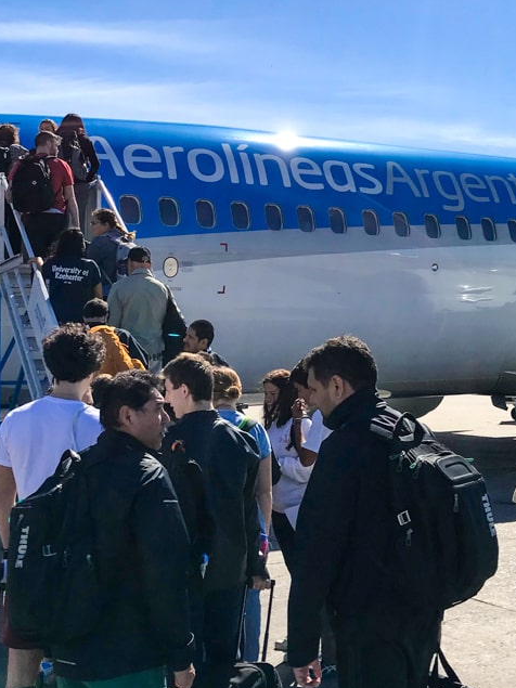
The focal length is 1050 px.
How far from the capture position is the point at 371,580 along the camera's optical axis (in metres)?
3.25

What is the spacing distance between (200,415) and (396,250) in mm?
7859

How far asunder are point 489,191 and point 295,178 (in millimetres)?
3206

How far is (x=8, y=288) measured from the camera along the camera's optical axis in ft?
24.0

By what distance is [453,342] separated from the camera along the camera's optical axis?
1259 cm

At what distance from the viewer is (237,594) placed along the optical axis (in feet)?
14.5

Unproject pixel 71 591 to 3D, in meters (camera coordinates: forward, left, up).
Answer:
(3.13, 0.55, -0.71)

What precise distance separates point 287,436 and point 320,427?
0.63ft

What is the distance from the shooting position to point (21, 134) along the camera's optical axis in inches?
375

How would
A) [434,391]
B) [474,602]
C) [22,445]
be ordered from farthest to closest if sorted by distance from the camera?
[434,391] → [474,602] → [22,445]

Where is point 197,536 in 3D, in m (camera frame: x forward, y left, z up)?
(4.21, 0.24, -0.75)

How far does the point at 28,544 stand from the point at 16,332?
3.84 m

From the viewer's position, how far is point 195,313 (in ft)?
33.4

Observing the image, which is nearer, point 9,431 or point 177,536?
point 177,536

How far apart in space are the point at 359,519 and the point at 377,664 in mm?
424

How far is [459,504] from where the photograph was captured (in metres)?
3.20

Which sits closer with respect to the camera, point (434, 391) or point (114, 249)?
point (114, 249)

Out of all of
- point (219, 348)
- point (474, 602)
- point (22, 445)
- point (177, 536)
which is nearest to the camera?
point (177, 536)

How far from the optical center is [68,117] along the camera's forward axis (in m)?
8.86

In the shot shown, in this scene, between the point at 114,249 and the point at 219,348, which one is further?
the point at 219,348

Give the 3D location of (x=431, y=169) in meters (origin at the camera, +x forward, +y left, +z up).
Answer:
(12.81, -2.14, 2.15)

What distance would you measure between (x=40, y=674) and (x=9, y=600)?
25.2 inches

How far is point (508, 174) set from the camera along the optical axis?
45.0ft
